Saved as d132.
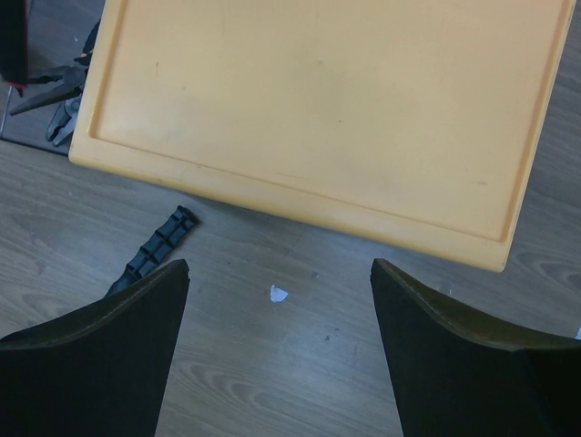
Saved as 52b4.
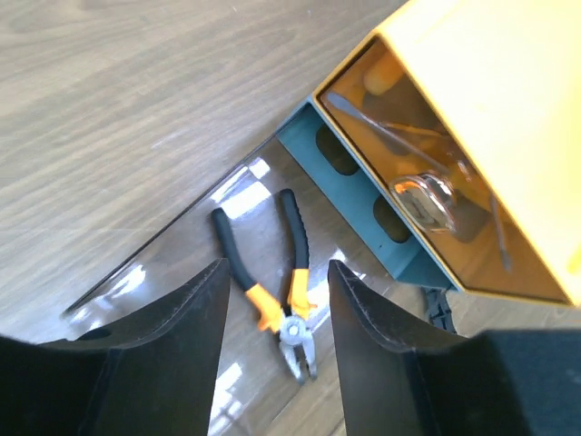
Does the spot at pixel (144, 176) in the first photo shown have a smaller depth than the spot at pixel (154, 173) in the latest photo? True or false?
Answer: true
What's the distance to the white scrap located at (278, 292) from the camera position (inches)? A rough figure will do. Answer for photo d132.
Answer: 13 in
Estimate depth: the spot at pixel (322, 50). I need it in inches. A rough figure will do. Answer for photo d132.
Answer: 7 in
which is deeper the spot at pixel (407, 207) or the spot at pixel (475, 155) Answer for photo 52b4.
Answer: the spot at pixel (407, 207)
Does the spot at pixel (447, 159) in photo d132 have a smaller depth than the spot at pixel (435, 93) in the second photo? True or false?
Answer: false
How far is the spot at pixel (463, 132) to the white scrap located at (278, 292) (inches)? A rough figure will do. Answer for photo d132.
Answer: 8 in
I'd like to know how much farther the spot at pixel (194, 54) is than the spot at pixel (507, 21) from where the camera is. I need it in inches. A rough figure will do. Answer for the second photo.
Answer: 4 in
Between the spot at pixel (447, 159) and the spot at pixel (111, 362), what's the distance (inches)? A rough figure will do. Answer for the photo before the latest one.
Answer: 7 in
